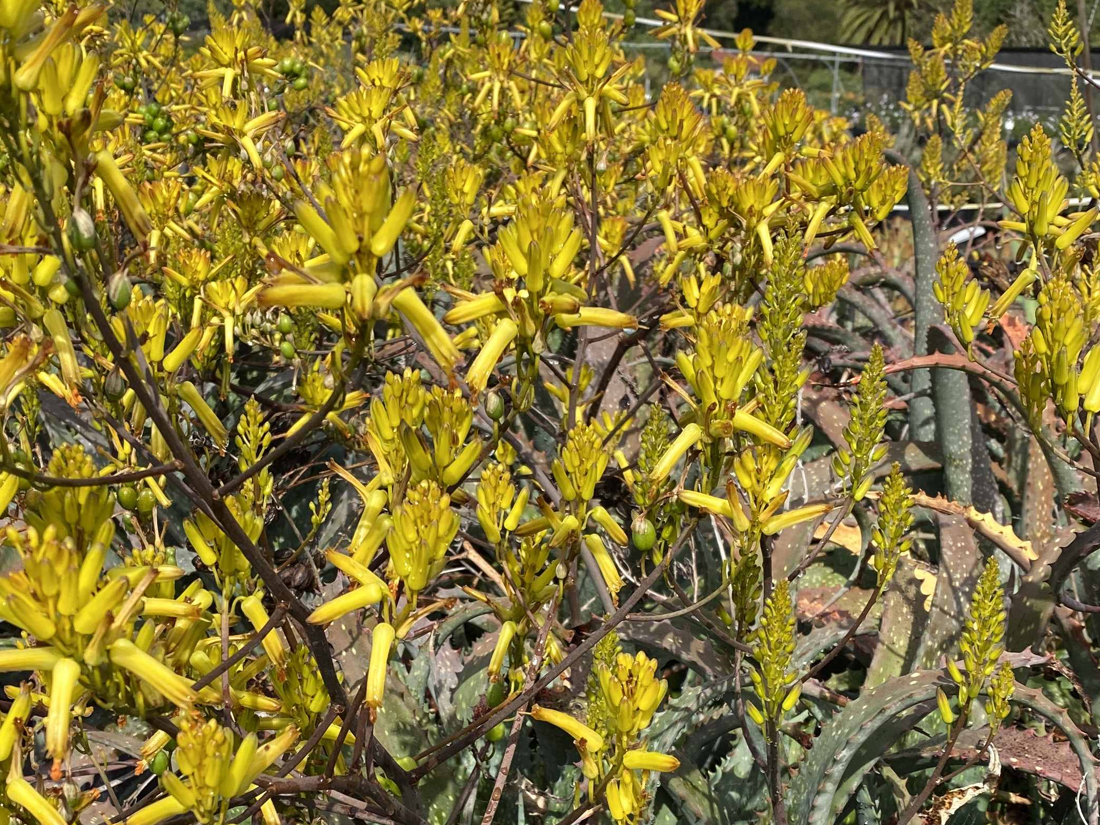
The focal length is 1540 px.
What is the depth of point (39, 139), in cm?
69.9
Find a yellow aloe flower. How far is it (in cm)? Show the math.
Pixel: (74, 625)
Endpoints: (6, 536), (182, 708)
Apparent size = √((182 - 6)² + (708 - 536)²) = 246 px
True size ≈ 11.9 cm
Distance from the camera = focal length · true size / apparent size = 1540 · 11.9 / 246 = 74.5 cm
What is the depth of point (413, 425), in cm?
83.6
